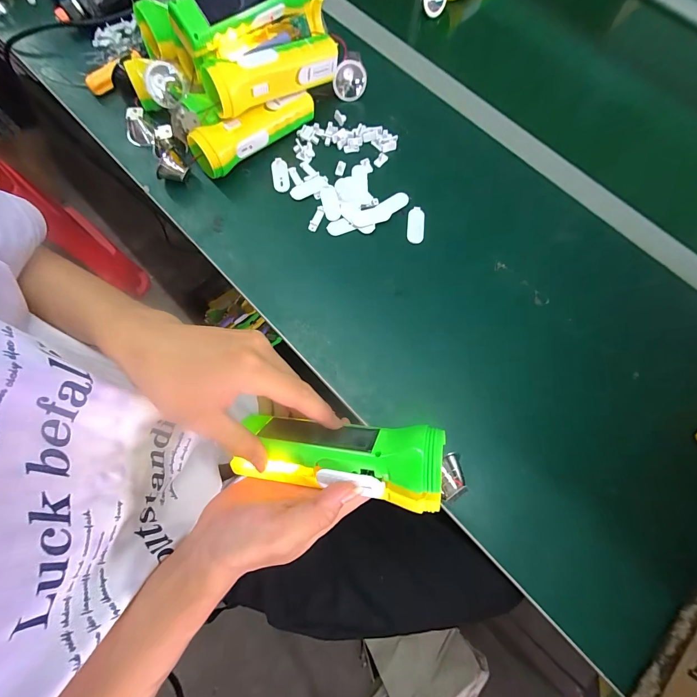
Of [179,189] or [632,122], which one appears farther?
[632,122]

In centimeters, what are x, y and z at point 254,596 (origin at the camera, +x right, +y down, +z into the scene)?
(-10.3, 27.1, 35.1)

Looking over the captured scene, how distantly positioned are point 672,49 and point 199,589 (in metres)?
1.17

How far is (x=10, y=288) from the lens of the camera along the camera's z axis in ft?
0.79

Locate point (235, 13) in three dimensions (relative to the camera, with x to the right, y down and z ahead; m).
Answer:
(-0.124, -0.368, 0.358)

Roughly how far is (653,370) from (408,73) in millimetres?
527

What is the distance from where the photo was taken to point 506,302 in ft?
1.24

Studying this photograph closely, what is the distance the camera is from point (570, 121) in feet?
2.62

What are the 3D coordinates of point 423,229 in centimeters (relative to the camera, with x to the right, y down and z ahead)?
(9.4, -14.8, 40.5)

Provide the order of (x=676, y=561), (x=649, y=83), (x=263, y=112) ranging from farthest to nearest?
(x=649, y=83)
(x=263, y=112)
(x=676, y=561)

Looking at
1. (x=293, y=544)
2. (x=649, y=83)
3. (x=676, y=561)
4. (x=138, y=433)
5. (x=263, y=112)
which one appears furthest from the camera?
(x=649, y=83)

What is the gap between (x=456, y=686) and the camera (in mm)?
732

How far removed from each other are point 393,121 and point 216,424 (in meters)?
0.47

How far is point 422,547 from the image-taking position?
0.34m

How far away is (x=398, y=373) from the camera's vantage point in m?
0.38

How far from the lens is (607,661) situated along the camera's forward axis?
281 millimetres

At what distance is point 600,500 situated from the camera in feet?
1.08

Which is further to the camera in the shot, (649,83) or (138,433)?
(649,83)

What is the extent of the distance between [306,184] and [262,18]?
0.18 meters

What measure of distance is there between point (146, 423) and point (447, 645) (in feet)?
3.13

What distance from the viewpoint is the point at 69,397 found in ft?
0.67

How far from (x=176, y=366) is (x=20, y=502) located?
0.11 meters
